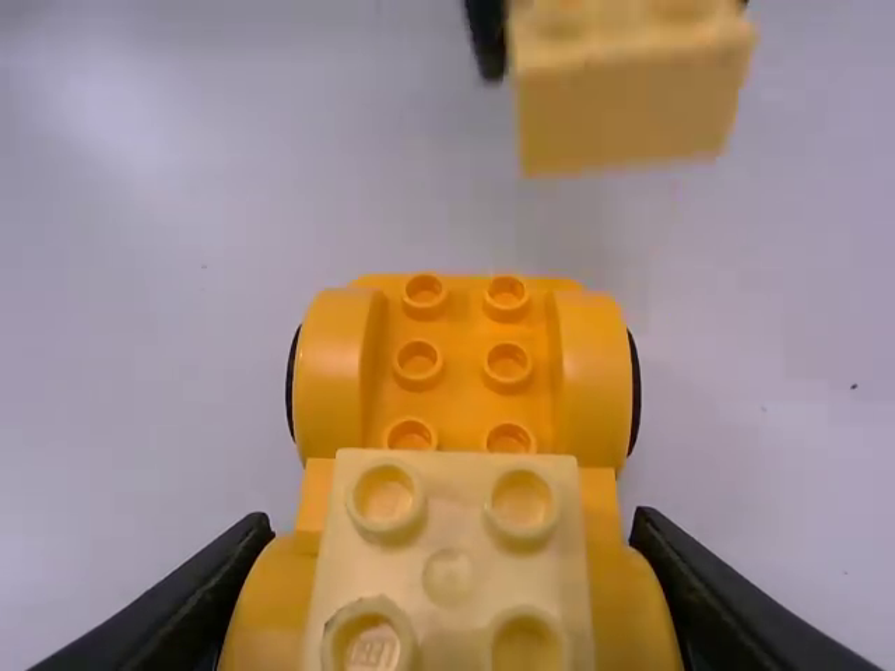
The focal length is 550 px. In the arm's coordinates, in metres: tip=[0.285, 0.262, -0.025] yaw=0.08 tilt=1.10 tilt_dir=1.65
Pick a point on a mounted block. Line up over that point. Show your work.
Mounted block: pixel (448, 559)
Spot straight below the gripper: (453, 542)
Error right in the image ≈ 0.000 m
Error up in the image ≈ -0.011 m
Image right, in the arm's axes = (cos(yaw), sin(yaw)) = (cos(0.08), sin(0.08)) = (0.997, 0.080)
Image up, in the arm's axes = (-sin(yaw), cos(yaw)) = (-0.080, 0.997)
Move = error right × image right + error up × image up = 0.000 × (0.997, 0.080) + (-0.011) × (-0.080, 0.997) = (0.001, -0.011) m
New position = tip + move = (0.285, 0.262) + (0.001, -0.011) = (0.286, 0.251) m
Length of the move = √(0.001² + (-0.011)²) = 0.011 m
Lined up to begin with (within 0.02 m)? 0.011 < 0.02, so yes
